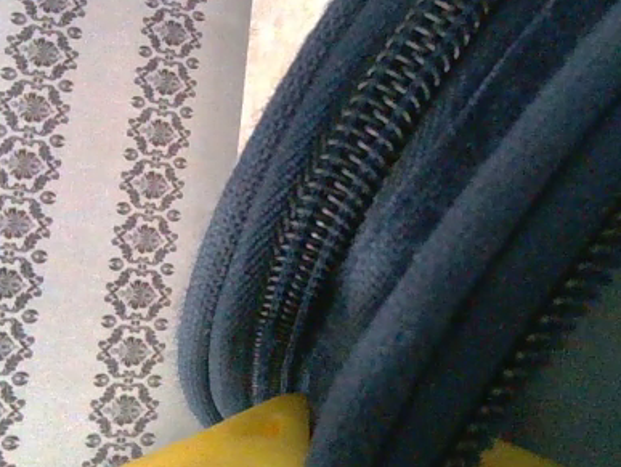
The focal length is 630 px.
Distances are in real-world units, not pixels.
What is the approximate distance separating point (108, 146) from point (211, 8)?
0.212 metres

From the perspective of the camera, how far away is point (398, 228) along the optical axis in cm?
7.4

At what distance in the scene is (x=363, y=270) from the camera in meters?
0.077

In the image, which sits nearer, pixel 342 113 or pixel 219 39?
pixel 342 113

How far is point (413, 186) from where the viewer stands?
2.91 inches

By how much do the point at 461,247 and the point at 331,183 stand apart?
0.023 metres

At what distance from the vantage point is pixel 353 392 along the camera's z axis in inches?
2.42

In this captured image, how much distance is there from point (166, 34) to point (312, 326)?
692 millimetres

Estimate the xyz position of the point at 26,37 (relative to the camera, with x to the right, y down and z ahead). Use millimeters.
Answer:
(-294, -202, 638)

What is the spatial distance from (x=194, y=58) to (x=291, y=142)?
2.265ft

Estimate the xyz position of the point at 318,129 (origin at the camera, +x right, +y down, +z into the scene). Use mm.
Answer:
(1, -13, 79)

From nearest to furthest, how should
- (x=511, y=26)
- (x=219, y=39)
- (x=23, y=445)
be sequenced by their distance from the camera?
1. (x=511, y=26)
2. (x=23, y=445)
3. (x=219, y=39)

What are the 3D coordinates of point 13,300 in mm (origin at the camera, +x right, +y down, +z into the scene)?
(-291, 66, 624)

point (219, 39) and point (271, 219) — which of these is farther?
point (219, 39)

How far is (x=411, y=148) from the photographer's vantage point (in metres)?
0.075

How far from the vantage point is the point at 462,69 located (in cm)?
7.3

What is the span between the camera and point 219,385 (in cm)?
9.4

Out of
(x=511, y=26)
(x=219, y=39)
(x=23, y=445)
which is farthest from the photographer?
(x=219, y=39)

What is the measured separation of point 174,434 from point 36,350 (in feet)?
0.564

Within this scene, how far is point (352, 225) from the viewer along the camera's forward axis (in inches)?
3.12

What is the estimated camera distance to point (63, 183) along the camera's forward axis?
65.1cm

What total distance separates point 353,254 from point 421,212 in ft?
0.037

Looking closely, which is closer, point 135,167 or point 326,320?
point 326,320
